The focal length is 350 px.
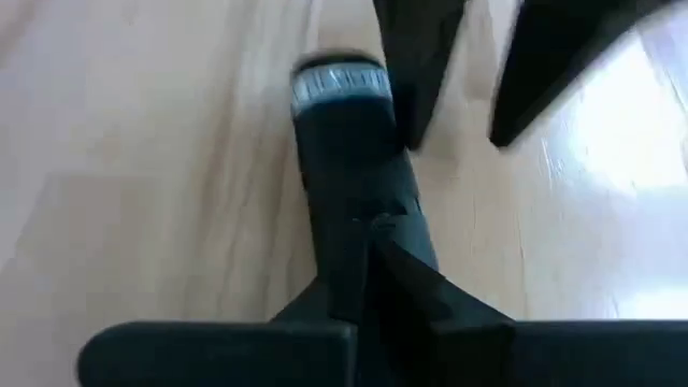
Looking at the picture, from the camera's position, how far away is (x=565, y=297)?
154mm

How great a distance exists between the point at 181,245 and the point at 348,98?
0.092m

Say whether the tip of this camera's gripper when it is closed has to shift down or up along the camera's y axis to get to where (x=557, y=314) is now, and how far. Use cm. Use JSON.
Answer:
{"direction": "down", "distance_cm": 3.3}

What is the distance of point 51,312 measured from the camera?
129mm

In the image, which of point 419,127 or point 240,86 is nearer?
point 419,127

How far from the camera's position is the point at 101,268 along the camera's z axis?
13.7 centimetres

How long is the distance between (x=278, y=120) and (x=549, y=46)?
11.8cm

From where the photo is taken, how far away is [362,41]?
7.75 inches

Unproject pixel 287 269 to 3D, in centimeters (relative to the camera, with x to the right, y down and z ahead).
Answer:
(-2.3, 3.1, 14.4)

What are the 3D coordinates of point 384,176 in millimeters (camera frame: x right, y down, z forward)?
(16, -7, 133)

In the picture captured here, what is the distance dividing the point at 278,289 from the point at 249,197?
0.140ft

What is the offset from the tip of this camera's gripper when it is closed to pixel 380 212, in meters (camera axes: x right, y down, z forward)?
(0.003, -0.012, 0.018)

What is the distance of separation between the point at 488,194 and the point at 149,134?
0.164m

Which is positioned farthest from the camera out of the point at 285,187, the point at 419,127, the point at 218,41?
the point at 218,41

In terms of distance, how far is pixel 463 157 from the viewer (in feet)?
0.574

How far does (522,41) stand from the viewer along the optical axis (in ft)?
0.448

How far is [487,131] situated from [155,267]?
0.554 ft

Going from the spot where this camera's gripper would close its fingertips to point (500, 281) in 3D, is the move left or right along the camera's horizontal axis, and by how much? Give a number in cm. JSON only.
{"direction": "right", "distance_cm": 5.9}

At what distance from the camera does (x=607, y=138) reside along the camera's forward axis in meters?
0.189

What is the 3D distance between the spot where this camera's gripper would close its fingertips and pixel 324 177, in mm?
39

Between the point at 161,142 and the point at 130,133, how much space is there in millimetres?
15

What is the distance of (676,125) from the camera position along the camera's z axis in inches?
7.66

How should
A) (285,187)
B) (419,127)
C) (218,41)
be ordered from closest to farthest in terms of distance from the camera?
(419,127) → (285,187) → (218,41)

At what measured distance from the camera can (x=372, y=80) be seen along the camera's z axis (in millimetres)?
148

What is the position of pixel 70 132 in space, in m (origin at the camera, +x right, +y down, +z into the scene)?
(-0.124, -0.028, 0.157)

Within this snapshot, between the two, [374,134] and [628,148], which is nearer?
[374,134]

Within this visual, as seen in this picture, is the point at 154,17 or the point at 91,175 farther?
the point at 154,17
